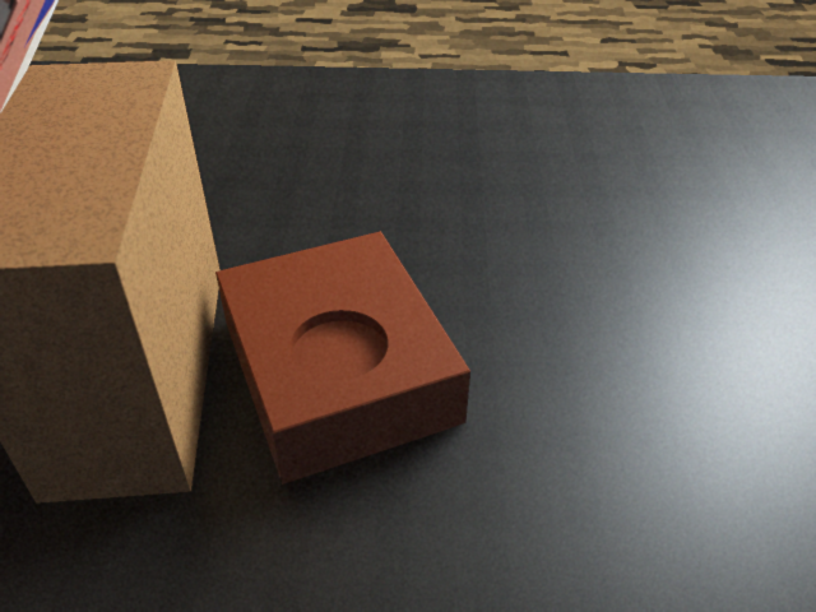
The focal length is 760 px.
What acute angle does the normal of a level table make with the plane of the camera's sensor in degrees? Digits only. 43
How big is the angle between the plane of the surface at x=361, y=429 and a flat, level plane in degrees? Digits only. 90
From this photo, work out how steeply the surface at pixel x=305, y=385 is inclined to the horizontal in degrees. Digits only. 0
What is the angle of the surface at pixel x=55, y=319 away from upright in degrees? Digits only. 0
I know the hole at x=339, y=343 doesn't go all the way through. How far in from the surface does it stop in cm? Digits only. 0.5
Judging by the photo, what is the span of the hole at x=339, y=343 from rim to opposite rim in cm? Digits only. 3.2
